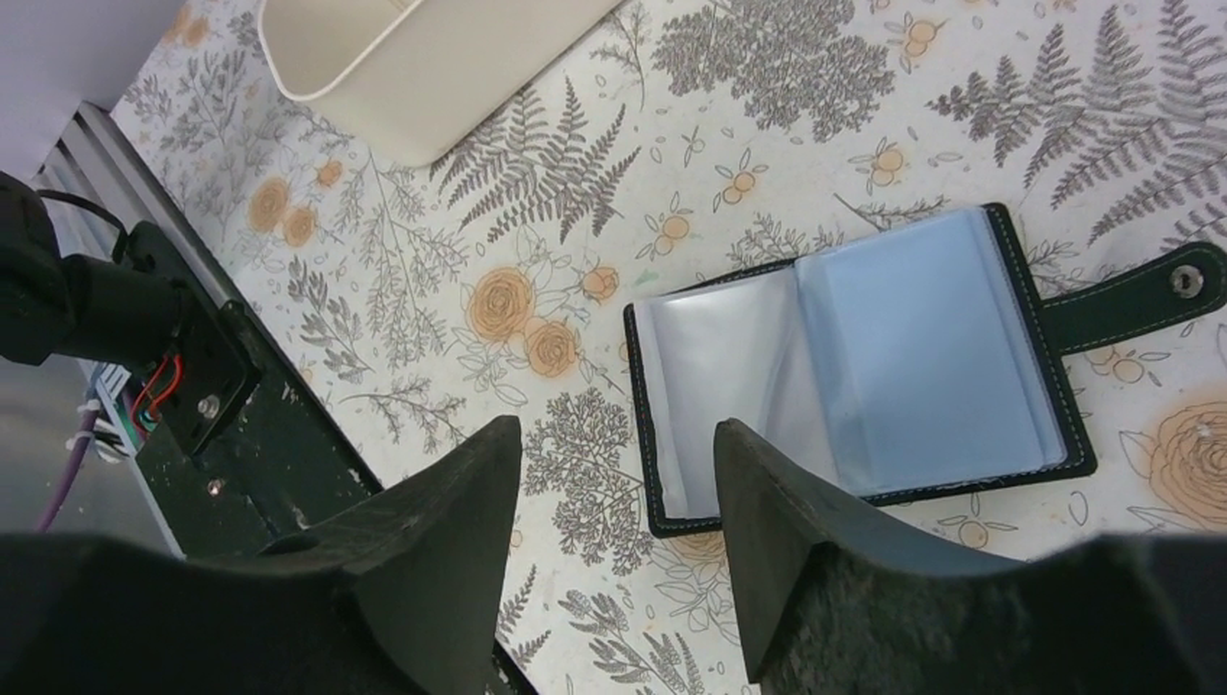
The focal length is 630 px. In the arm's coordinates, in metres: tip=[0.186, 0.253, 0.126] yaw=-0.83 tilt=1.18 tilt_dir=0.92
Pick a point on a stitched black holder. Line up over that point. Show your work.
Stitched black holder: at (1174, 288)
Going straight down, the gripper lands at: (741, 470)
Gap right in the picture ≈ 0.142 m
Gap up in the picture ≈ 0.046 m
Picture right, in the arm's axes = (cos(yaw), sin(yaw)) = (cos(-0.83), sin(-0.83)) = (0.675, -0.738)
Picture up, in the arm's axes = (-sin(yaw), cos(yaw)) = (0.738, 0.675)
Move = gap right × picture right + gap up × picture up = 0.142 × (0.675, -0.738) + 0.046 × (0.738, 0.675) = (0.130, -0.074) m
Goal = tip + move = (0.186, 0.253) + (0.130, -0.074) = (0.316, 0.179) m
Distance to move = √(0.130² + (-0.074)²) = 0.150 m
Lined up to begin with (within 0.02 m)? 0.150 ≥ 0.02, so no
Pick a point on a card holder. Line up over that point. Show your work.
Card holder: at (871, 348)
Going straight down, the gripper lands at: (741, 470)
Gap right in the picture ≈ 0.055 m
Gap up in the picture ≈ 0.042 m
Picture right, in the arm's axes = (cos(yaw), sin(yaw)) = (cos(-0.83), sin(-0.83)) = (0.675, -0.738)
Picture up, in the arm's axes = (-sin(yaw), cos(yaw)) = (0.738, 0.675)
Move = gap right × picture right + gap up × picture up = 0.055 × (0.675, -0.738) + 0.042 × (0.738, 0.675) = (0.068, -0.012) m
Goal = tip + move = (0.186, 0.253) + (0.068, -0.012) = (0.254, 0.241) m
Distance to move = √(0.068² + (-0.012)²) = 0.069 m
Lined up to begin with (within 0.02 m)? 0.069 ≥ 0.02, so no
